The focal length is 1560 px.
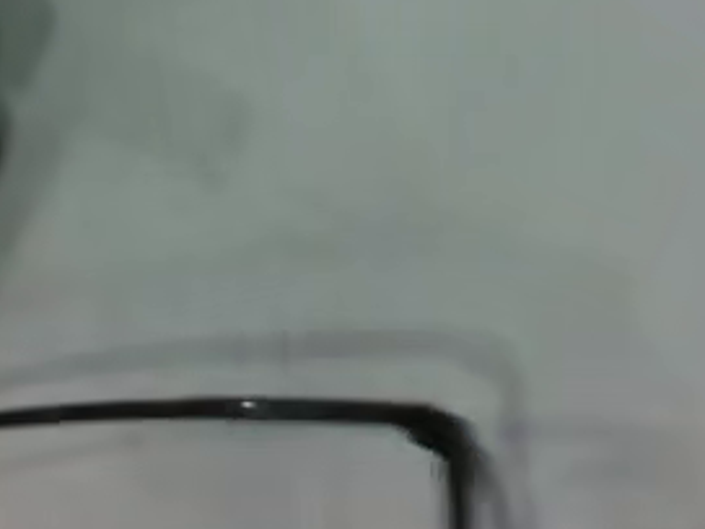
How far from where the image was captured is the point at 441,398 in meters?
0.275

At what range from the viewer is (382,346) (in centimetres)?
27.8

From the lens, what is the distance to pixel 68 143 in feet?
0.968

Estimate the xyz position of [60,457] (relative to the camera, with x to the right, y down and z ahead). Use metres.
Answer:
(-0.053, 0.035, 0.287)

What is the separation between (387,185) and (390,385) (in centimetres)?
3.6

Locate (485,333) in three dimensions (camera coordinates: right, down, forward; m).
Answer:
(0.023, 0.012, 0.275)

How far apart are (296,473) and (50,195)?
70 millimetres

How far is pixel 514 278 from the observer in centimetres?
27.6

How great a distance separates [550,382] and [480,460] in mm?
18

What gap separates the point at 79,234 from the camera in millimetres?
292

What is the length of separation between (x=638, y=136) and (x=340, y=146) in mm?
53

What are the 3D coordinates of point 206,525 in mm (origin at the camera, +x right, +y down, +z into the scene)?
(-26, 45, 280)

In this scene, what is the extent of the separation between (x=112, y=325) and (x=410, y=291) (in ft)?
0.182

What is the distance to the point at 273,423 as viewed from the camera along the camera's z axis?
280mm

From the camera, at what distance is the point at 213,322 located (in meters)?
0.284

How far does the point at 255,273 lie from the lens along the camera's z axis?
0.284 meters

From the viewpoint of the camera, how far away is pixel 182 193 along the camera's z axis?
0.949ft

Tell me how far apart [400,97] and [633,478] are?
0.078 m
